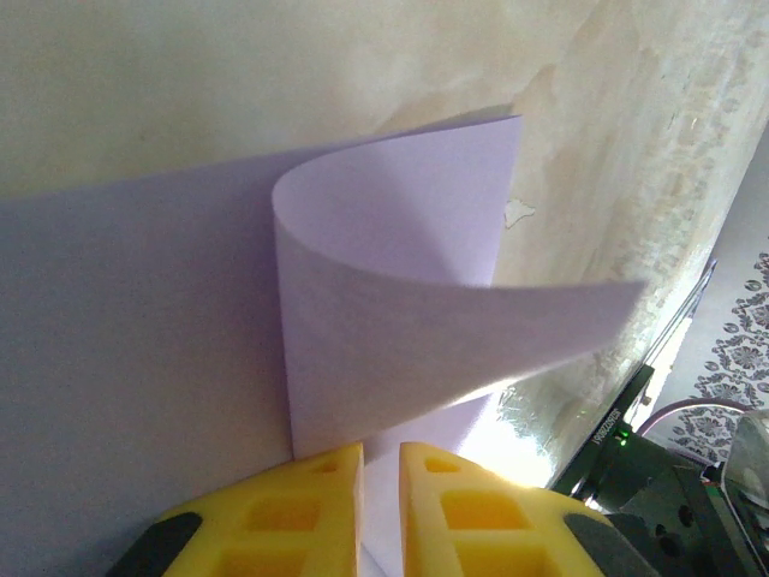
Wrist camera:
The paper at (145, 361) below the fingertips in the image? no
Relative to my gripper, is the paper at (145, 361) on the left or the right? left
